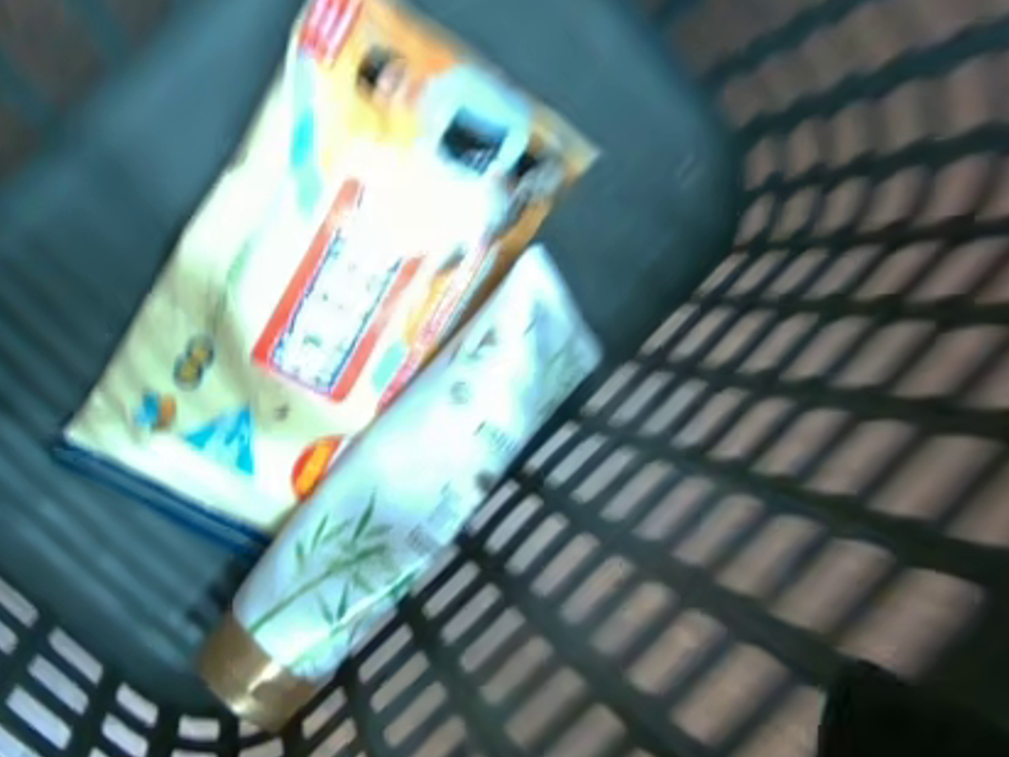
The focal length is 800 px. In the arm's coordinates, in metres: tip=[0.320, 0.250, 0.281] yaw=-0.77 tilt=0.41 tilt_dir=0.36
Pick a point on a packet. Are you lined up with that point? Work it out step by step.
Packet: pixel (400, 172)
Going straight down, the gripper lands at: (282, 454)
Error right in the picture ~ 0.043 m
Error up in the picture ~ 0.110 m
Picture right, in the arm's axes = (cos(yaw), sin(yaw)) = (cos(-0.77), sin(-0.77)) = (0.718, -0.696)
Picture up, in the arm's axes = (-sin(yaw), cos(yaw)) = (0.696, 0.718)
Move = error right * picture right + error up * picture up = 0.043 * (0.718, -0.696) + 0.110 * (0.696, 0.718) = (0.107, 0.049) m
Goal = tip + move = (0.320, 0.250) + (0.107, 0.049) = (0.427, 0.299) m
Length of the move = sqrt(0.107**2 + 0.049**2) = 0.118 m
Lined up (within 0.02 m)? 0.118 >= 0.02, so no
